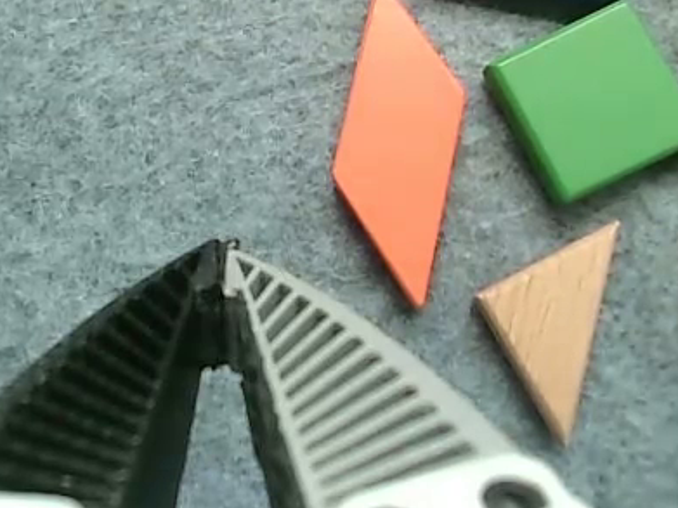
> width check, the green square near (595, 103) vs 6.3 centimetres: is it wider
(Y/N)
N
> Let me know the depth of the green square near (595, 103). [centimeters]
17.2
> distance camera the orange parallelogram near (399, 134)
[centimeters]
17.3
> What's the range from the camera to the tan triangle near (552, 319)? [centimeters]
16.4
